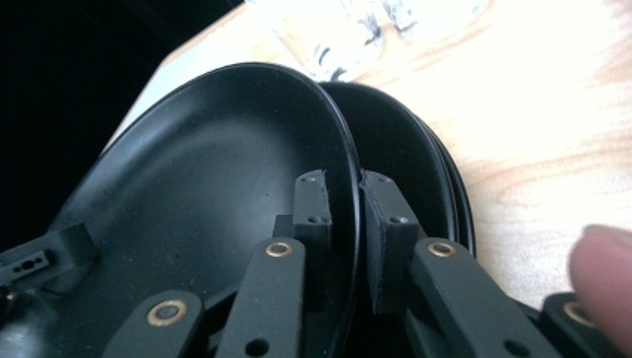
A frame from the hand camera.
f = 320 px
[request] Can you tell me which is farther away, pixel (519, 318) or pixel (386, 293)?
[reply] pixel (386, 293)
[request] So how far is pixel (519, 318) from pixel (367, 30)?
[reply] 21.1 centimeters
[request] Roughly how far is pixel (477, 246) from pixel (32, 270) in the actual scene?
[reply] 22.0 centimeters
